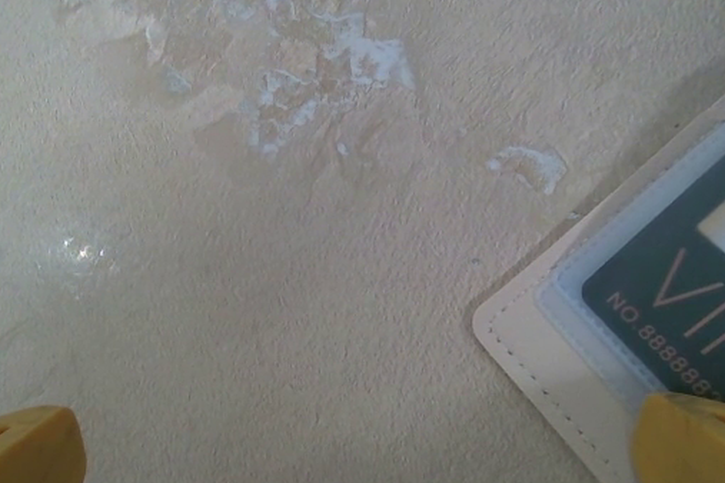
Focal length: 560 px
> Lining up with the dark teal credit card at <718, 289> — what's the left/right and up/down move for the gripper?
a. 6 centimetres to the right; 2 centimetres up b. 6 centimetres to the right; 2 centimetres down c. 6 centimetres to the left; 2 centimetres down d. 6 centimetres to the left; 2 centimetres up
a
